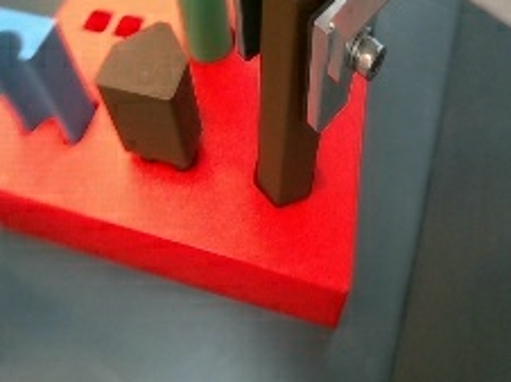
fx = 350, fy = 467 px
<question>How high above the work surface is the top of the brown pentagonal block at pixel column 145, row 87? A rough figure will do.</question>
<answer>Its top is 10 centimeters up.</answer>
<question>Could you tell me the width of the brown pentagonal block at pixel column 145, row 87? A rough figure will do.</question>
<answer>Around 4 centimeters across.</answer>
